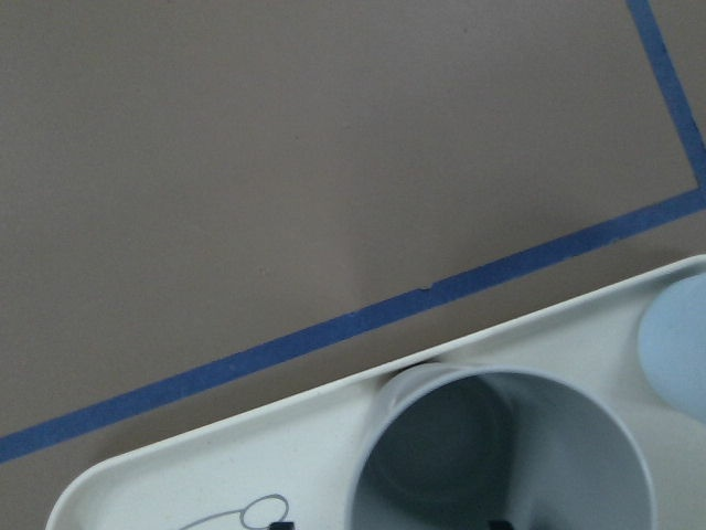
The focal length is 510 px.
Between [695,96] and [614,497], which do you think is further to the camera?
[695,96]

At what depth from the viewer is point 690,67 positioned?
0.738 ft

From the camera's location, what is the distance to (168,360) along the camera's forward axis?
206 millimetres

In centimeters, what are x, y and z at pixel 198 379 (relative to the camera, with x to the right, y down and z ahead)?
(-6.3, 4.5, 20.7)

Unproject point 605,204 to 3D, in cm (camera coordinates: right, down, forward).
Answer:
(10.7, -2.7, 21.9)

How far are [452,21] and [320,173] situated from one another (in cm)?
8.8

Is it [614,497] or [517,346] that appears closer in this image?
[614,497]

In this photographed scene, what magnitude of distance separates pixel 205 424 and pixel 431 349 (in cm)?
9.5

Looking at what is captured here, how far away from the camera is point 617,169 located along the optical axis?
22.0 cm

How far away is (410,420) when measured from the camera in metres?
0.204

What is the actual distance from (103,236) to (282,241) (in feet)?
0.239

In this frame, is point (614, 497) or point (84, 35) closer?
point (614, 497)

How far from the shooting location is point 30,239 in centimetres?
20.7

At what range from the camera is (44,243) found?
208 millimetres

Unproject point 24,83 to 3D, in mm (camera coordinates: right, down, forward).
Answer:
(-136, -77, 212)

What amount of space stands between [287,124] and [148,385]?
0.397 ft

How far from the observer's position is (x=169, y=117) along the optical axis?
21.3cm

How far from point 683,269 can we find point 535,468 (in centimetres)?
10.3

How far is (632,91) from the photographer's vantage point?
0.223 m

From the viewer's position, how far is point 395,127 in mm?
217

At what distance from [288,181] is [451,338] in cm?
9.4
